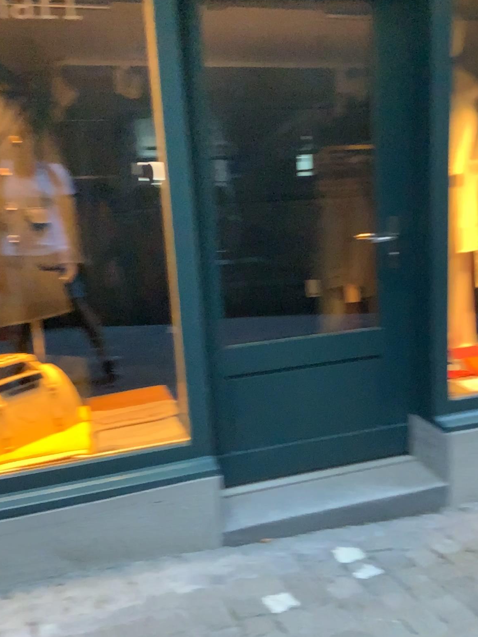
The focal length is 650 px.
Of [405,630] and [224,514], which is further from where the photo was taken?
[224,514]

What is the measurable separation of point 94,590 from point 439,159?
6.32ft

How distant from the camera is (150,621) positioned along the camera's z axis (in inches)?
75.3

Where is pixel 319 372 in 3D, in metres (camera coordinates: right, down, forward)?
(0.32, 0.22, 2.61)

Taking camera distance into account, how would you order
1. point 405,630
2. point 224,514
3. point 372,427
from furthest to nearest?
point 372,427 → point 224,514 → point 405,630

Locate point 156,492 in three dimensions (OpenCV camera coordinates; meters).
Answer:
(-0.28, 0.60, 2.24)

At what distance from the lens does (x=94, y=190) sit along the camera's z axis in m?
2.15

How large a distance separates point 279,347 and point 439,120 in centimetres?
104

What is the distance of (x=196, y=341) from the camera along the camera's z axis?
2.27 m

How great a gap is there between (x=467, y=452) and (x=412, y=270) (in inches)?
29.5

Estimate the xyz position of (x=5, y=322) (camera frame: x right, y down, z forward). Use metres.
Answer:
(-0.87, 0.02, 2.45)

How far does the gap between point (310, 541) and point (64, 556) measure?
85 cm

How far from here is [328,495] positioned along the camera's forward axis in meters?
2.50

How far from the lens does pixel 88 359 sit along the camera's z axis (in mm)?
2711

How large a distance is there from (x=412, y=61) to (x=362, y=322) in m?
1.04

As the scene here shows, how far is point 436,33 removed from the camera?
2322mm

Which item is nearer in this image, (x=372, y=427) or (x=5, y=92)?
(x=5, y=92)

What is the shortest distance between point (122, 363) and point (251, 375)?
2.34 feet

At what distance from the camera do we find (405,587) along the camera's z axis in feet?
6.67

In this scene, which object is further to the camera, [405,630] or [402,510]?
[402,510]

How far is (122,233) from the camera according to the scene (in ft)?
7.18

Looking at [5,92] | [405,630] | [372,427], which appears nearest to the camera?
[405,630]

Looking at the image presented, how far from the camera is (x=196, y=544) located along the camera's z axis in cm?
228
